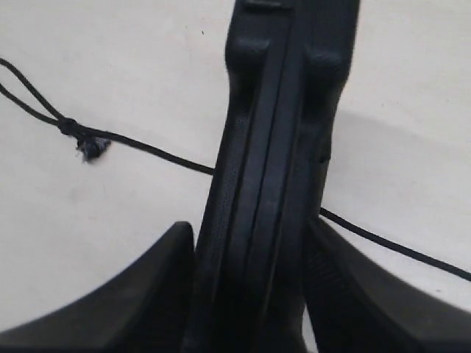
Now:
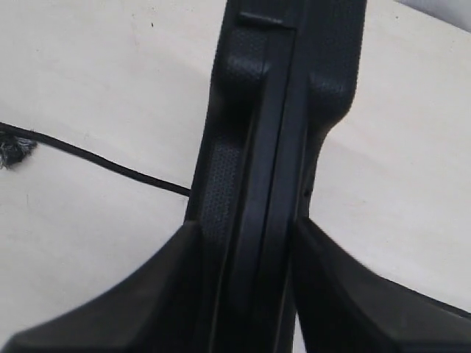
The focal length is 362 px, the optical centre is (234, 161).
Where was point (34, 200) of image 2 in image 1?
[109, 188]
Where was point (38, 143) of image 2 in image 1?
[112, 141]
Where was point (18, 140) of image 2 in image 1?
[96, 139]
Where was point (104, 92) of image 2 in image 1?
[163, 95]
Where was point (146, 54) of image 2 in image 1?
[197, 58]
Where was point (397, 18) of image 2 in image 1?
out of view
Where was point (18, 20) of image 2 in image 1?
[95, 41]
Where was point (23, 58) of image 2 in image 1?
[100, 72]
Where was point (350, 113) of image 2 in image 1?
[395, 96]
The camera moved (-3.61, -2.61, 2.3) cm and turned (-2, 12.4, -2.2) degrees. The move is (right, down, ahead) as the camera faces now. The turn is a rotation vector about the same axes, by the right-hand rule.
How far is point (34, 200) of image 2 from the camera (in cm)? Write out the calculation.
Match in image 1: (109, 188)
Lens distortion: small
With the camera's turn undone = (109, 188) rotated by (2, -12.4, 2.2) degrees = (12, 171)
Disparity in y = 171 - 200 = -29 px
Pixels from centre = 171 - 161 = 10 px
Depth = (focal length * move down - pixels from centre * move ahead) / disparity = (362 * (-2.61) - 10 * 2.3) / (-29) = (-944.82 - 23) / (-29) = -967.82 / (-29) = 33.4 cm
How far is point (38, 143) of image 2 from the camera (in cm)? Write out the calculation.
Match in image 1: (112, 141)
Lens distortion: small
With the camera's turn undone = (112, 141) rotated by (2, -12.4, 2.2) degrees = (17, 119)
Disparity in y = 119 - 143 = -24 px
Pixels from centre = 119 - 161 = -42 px
Depth = (focal length * move down - pixels from centre * move ahead) / disparity = (362 * (-2.61) - (-42) * 2.3) / (-24) = (-944.82 - (-96.6)) / (-24) = -848.22 / (-24) = 35.3 cm
